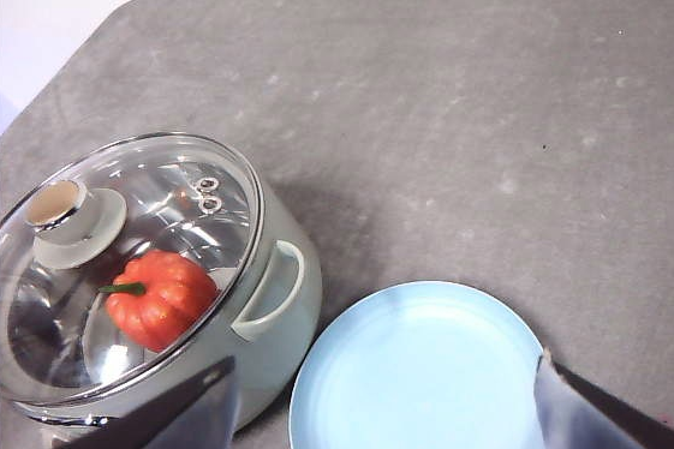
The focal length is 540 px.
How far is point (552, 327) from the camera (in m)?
0.43
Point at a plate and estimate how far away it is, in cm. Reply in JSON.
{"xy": [422, 405], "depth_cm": 41.7}
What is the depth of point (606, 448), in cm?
9.7
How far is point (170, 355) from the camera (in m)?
0.34
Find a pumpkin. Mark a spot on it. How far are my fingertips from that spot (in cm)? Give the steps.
Where the fingertips would meet: at (387, 370), depth ≈ 13.4 cm
Pumpkin: at (163, 298), depth ≈ 40.9 cm
Ahead = object depth - fingertip depth = 40.9 - 13.4 = 27.5 cm
Right of the fingertips ≈ -16.9 cm
Down from the fingertips ≈ -0.2 cm
Straight-line distance = √(ahead² + right² + down²) = √(27.5² + (-16.9)² + (-0.2)²) = 32.3 cm
